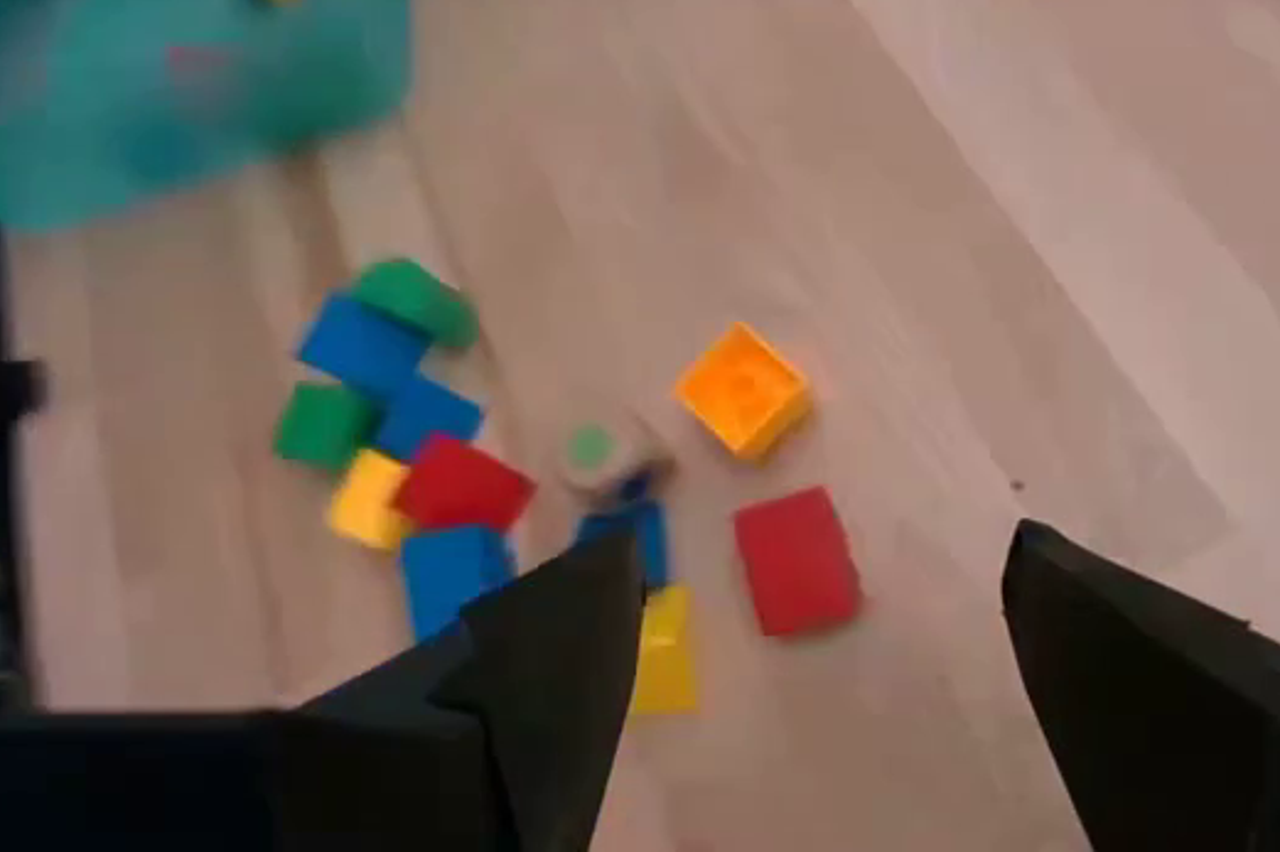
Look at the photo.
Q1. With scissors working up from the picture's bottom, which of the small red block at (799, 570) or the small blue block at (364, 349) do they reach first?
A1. The small red block.

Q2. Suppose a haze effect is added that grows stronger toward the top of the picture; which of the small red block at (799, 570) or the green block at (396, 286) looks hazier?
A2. The green block.

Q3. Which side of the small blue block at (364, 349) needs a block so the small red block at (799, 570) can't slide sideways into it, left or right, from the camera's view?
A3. Right.

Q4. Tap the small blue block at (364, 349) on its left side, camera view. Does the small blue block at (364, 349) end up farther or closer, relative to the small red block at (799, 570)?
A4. Closer.

